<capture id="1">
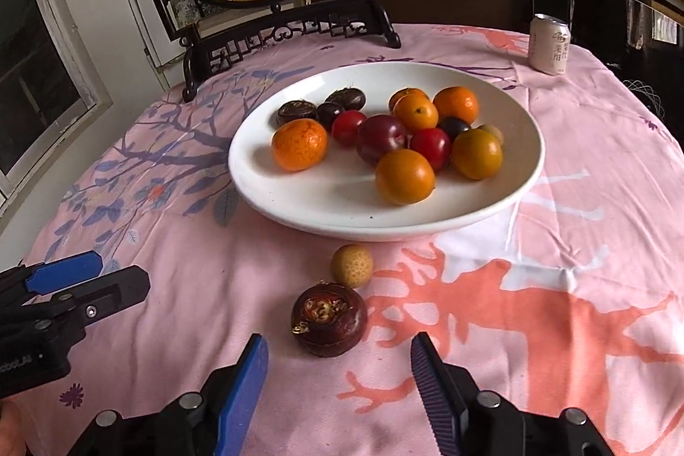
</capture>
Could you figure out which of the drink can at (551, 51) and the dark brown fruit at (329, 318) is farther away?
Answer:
The drink can.
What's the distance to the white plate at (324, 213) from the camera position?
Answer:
21.2 cm.
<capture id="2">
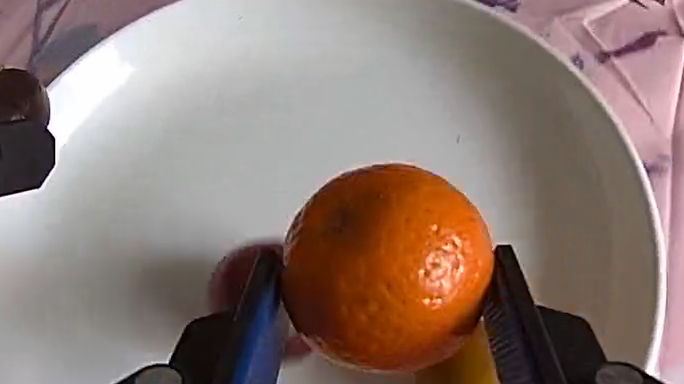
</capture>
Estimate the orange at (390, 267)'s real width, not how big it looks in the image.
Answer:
3.8 cm.
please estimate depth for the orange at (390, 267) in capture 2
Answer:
10.2 cm.
